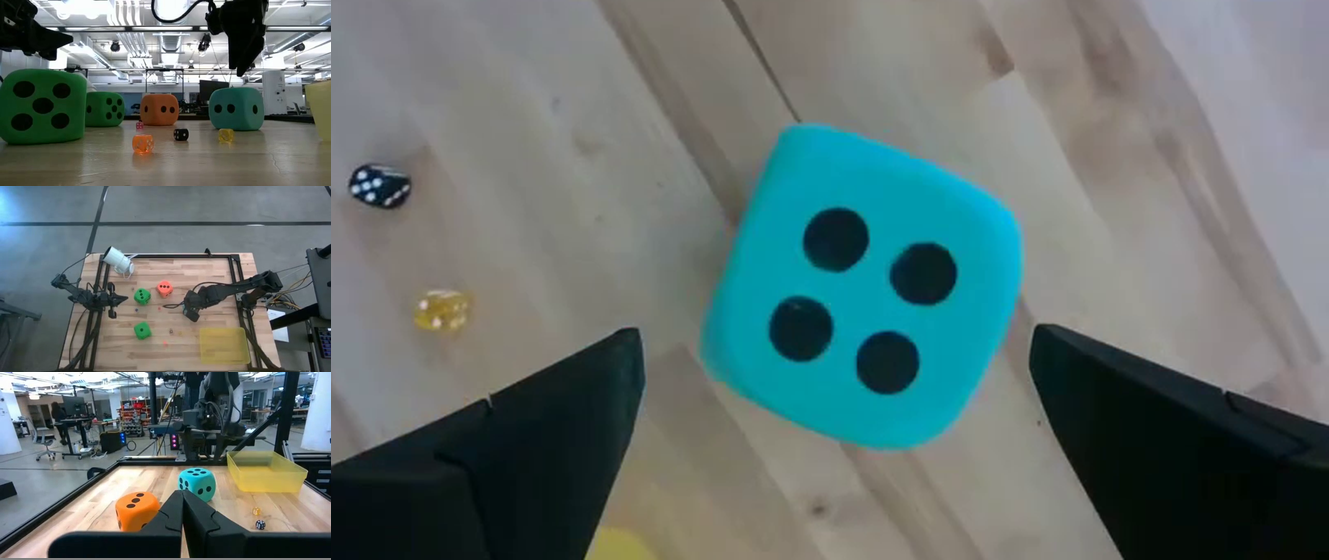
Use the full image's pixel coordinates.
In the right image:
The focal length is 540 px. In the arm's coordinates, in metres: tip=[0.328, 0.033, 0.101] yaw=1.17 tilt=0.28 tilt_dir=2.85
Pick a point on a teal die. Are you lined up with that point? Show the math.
Teal die: at (857, 287)
Where the gripper would land: (846, 325)
Error right in the image ~ 0.003 m
Error up in the image ~ 0.010 m
Image right, in the arm's axes = (cos(yaw), sin(yaw)) = (cos(1.17), sin(1.17)) = (0.390, 0.921)
Image up, in the arm's axes = (-sin(yaw), cos(yaw)) = (-0.921, 0.390)
Move = error right * image right + error up * image up = 0.003 * (0.390, 0.921) + 0.010 * (-0.921, 0.390) = (-0.008, 0.007) m
New position = tip + move = (0.328, 0.033) + (-0.008, 0.007) = (0.320, 0.040) m
Distance to move = sqrt((-0.008)**2 + 0.007**2) = 0.011 m
Lined up (within 0.02 m)? 0.011 < 0.02, so yes
